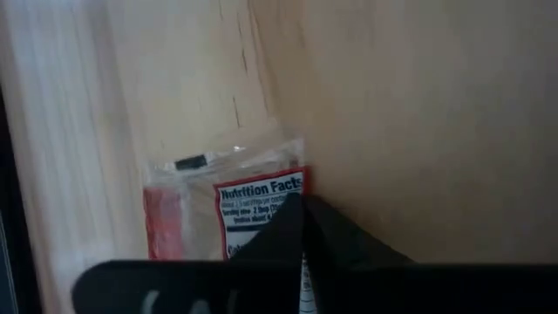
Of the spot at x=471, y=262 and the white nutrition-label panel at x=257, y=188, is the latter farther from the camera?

yes

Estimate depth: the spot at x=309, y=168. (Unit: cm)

10.0 centimetres

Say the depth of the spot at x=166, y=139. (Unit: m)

0.144 metres

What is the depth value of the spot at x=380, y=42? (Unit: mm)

80 millimetres

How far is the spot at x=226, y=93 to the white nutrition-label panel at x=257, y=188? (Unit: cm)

4.1 centimetres

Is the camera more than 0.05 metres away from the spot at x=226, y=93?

yes

